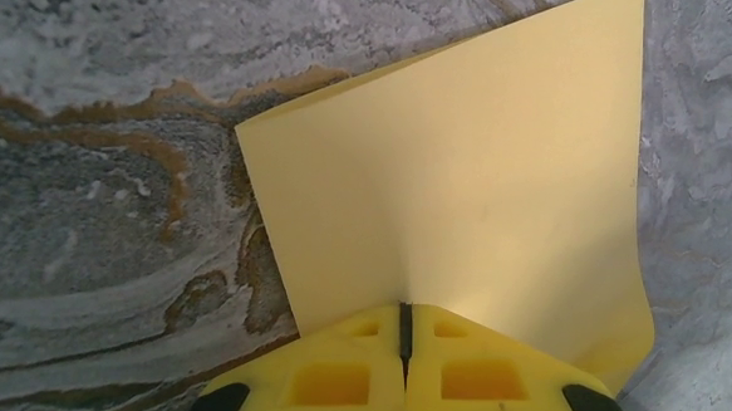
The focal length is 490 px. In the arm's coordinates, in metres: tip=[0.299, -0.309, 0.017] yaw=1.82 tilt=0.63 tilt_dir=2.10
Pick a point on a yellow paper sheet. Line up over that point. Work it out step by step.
Yellow paper sheet: pixel (460, 179)
Spot straight below the gripper: (397, 328)
Gap right in the image ≈ 0.013 m
Gap up in the image ≈ 0.029 m
Image right, in the arm's axes = (cos(yaw), sin(yaw)) = (cos(1.82), sin(1.82)) = (-0.247, 0.969)
Image up, in the arm's axes = (-sin(yaw), cos(yaw)) = (-0.969, -0.247)
Move = gap right * image right + gap up * image up = 0.013 * (-0.247, 0.969) + 0.029 * (-0.969, -0.247) = (-0.031, 0.005) m
Target = tip + move = (0.299, -0.309) + (-0.031, 0.005) = (0.268, -0.304) m
Distance to move = sqrt((-0.031)^2 + 0.005^2) = 0.031 m
Lined up to begin with (within 0.02 m)? 0.031 >= 0.02, so no
